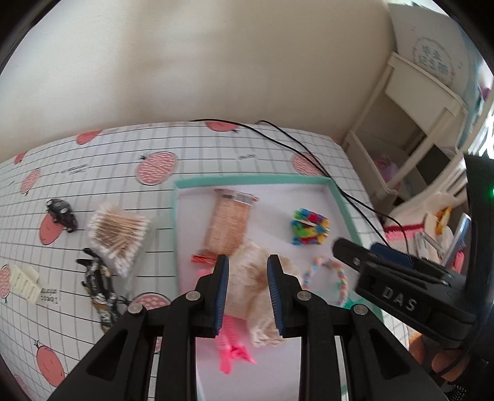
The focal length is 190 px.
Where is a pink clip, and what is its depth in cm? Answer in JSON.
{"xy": [232, 349], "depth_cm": 13.8}
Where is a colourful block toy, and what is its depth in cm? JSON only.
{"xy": [309, 227], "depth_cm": 21.8}
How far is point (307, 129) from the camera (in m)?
0.450
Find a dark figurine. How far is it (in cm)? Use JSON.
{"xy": [100, 290], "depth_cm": 13.3}
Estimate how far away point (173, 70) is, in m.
0.279
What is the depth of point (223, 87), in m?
0.335
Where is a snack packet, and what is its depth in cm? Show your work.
Position in the image: (230, 227)
Endpoints: (209, 224), (243, 235)
Size in the image = √((243 − 209)² + (235 − 224)²) = 36 px
Real size ≈ 3.9 cm
Distance from the camera = focal length × real size ÷ size in the image = 190 × 3.9 ÷ 36 = 20.6 cm
